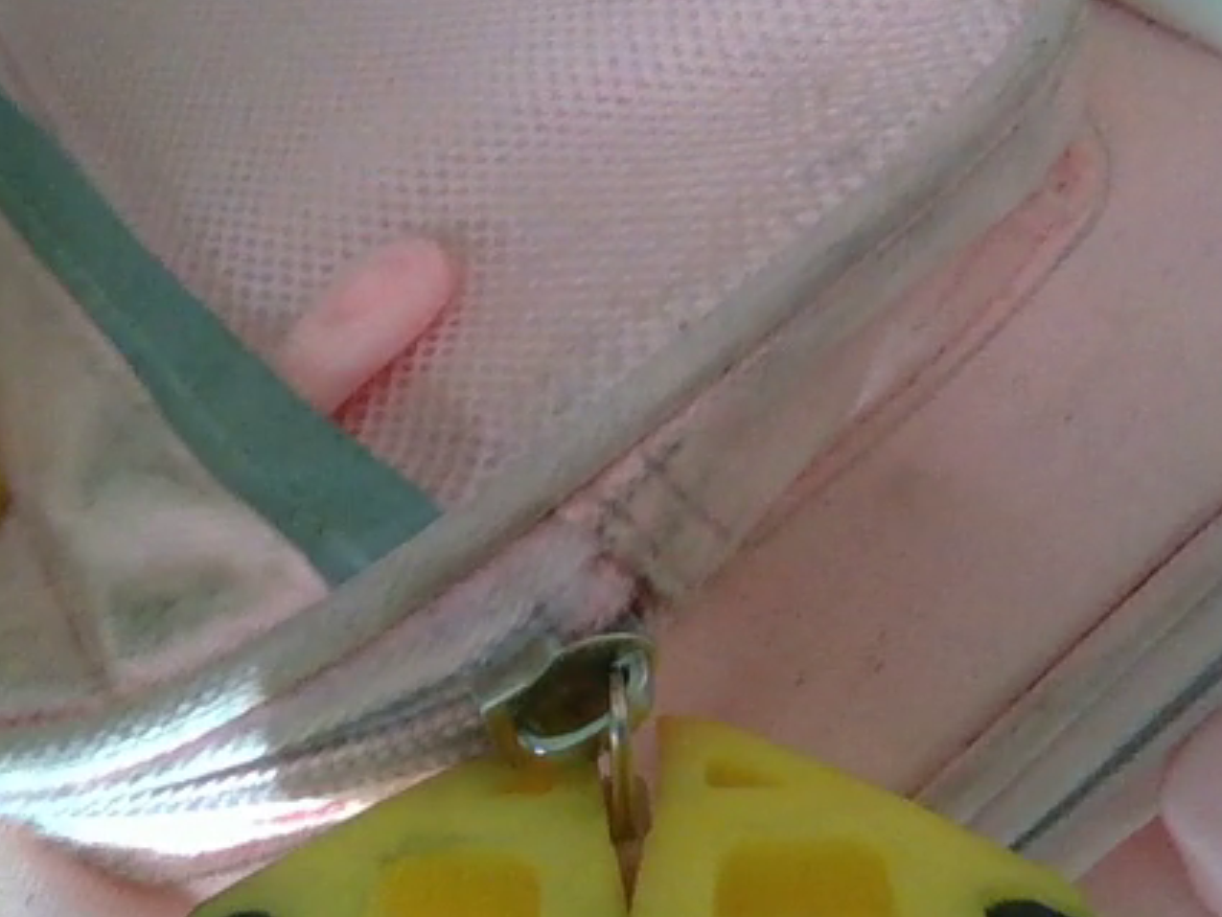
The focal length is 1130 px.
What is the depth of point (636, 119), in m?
0.105
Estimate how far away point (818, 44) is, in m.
0.103
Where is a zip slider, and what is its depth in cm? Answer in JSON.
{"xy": [573, 699], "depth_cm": 8.0}
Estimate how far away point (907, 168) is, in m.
0.092
